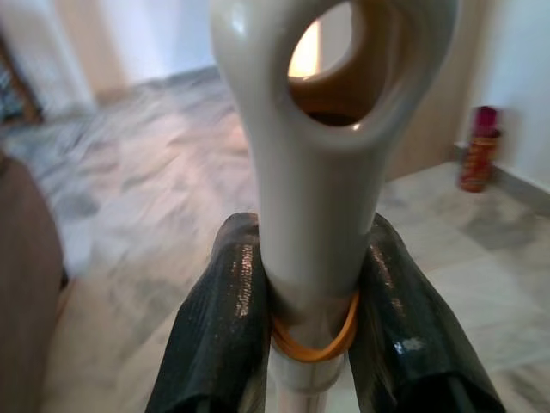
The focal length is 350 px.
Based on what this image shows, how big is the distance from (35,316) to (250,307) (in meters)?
1.008

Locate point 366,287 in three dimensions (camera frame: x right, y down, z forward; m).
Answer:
(0.016, 0.015, 0.065)

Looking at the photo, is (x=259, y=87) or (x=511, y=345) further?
(x=511, y=345)

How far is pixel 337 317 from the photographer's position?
0.231 feet

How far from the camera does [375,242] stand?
2.76 inches

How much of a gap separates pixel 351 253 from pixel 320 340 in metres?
0.023

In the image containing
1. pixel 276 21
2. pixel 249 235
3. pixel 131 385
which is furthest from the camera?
pixel 131 385

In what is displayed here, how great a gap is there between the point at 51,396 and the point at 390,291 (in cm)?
111.8

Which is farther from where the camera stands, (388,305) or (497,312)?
(497,312)

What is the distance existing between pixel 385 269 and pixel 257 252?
0.96 inches

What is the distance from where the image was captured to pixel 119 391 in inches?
34.25

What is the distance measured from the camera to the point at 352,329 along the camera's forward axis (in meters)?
0.070

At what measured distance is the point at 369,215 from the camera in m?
0.061

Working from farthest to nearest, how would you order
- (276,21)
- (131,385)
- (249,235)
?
(131,385)
(249,235)
(276,21)

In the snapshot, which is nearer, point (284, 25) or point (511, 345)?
point (284, 25)

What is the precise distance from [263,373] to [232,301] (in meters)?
0.013

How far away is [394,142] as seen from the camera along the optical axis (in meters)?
0.061

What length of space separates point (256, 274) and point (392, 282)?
0.081ft

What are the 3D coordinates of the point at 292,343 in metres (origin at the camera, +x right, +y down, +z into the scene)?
(0.003, 0.029, 0.074)

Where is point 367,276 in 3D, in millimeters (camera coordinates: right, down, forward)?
(17, 14, 66)

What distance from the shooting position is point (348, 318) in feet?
0.231

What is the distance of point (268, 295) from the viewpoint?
0.226ft

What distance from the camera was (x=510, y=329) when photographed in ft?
2.957
